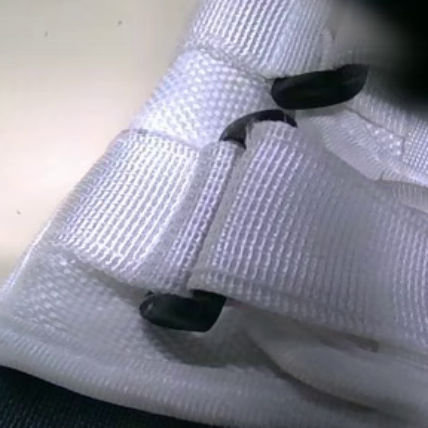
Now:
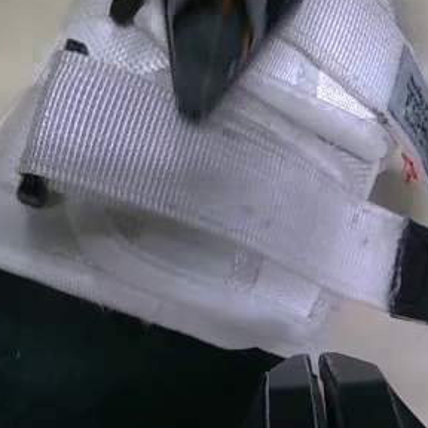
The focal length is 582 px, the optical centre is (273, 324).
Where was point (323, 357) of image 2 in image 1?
on the gripper
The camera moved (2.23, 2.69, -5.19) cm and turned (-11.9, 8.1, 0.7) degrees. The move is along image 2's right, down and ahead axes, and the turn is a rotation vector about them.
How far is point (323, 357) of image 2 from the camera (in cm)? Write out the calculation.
In image 1: it moves with the camera, so can't triangulate
Depth by eye ~ 9.7 cm
